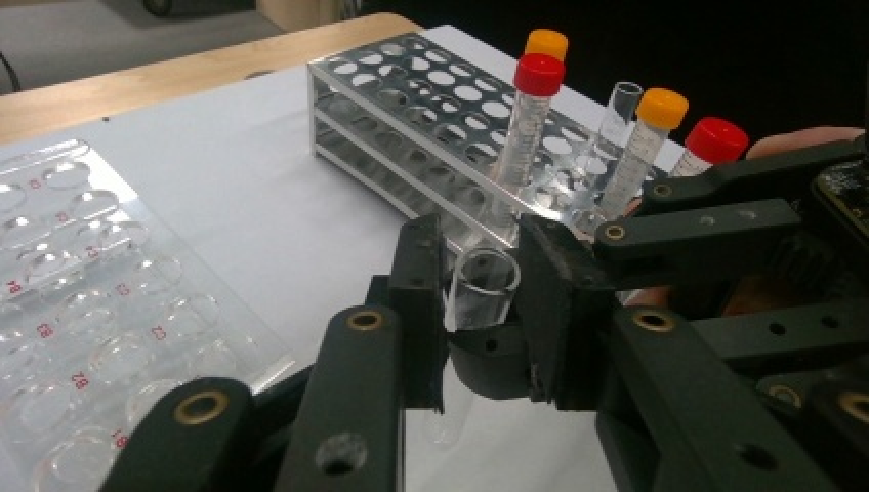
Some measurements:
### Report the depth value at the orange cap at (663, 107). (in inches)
8.2 inches.

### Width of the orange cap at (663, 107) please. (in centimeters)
Close to 2.2 centimeters.

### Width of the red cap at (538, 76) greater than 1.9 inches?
no

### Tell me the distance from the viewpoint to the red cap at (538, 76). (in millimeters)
Close to 190 millimeters.

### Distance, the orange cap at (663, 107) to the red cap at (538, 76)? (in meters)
About 0.066 meters apart.

